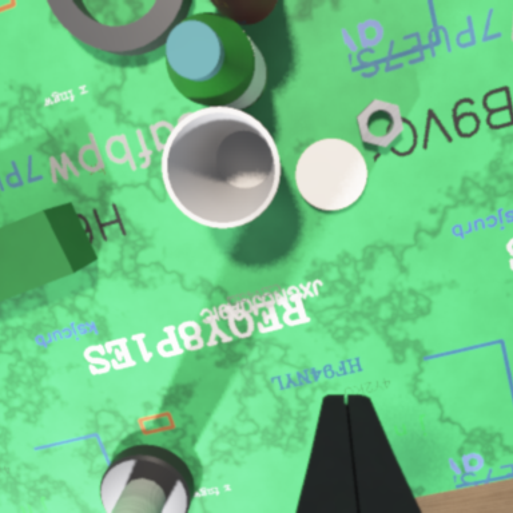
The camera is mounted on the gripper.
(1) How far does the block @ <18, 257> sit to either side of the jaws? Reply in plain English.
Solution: Taken left-right from the claw, the block @ <18, 257> is located 23.4 cm to the left.
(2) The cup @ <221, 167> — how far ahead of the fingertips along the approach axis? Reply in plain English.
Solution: The forward distance from the fingertips along the approach axis to the cup @ <221, 167> is 31.3 cm.
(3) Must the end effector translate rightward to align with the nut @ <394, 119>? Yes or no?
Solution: yes
